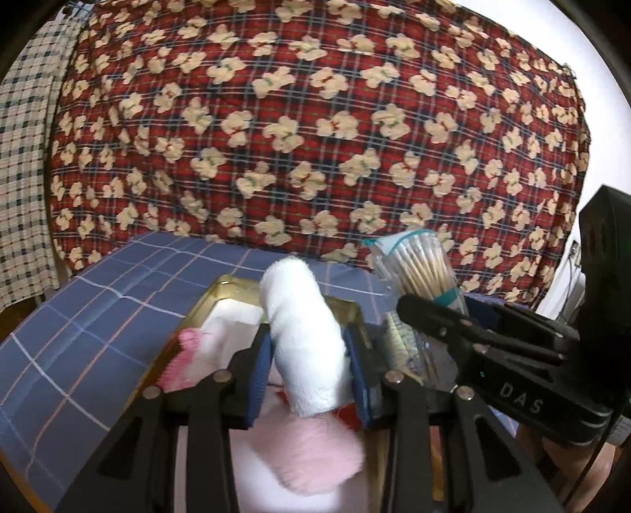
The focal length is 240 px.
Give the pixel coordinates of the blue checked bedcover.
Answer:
(99, 316)

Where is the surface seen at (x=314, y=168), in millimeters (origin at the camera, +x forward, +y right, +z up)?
(426, 10, 190)

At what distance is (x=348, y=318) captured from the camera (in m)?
0.32

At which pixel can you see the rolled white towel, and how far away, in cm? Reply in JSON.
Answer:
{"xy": [302, 336], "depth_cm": 9.8}

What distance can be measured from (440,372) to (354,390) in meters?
0.07

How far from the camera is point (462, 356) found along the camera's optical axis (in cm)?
8.3

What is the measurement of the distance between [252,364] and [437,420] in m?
0.07

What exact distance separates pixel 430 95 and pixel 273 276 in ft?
1.61

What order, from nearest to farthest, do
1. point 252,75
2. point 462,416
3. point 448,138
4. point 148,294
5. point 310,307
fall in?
point 462,416
point 310,307
point 148,294
point 252,75
point 448,138

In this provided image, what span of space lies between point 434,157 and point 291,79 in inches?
12.69

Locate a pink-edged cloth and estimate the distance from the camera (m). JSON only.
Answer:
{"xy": [180, 361], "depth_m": 0.174}

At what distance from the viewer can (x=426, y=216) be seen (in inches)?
18.56

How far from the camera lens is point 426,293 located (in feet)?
0.43

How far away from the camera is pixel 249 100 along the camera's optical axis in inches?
14.27

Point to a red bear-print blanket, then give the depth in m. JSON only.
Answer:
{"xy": [316, 138], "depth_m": 0.397}

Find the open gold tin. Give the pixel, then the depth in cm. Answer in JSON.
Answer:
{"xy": [225, 286], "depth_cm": 31.2}

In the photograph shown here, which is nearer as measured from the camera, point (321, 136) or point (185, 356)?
point (185, 356)

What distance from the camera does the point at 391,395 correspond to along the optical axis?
6.8 centimetres

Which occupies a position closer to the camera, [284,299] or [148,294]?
[284,299]

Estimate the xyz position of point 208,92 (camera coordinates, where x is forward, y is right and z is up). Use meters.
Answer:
(0.351, -0.198, 0.352)

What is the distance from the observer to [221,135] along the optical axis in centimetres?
39.4

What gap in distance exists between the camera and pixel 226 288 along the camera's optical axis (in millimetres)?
315
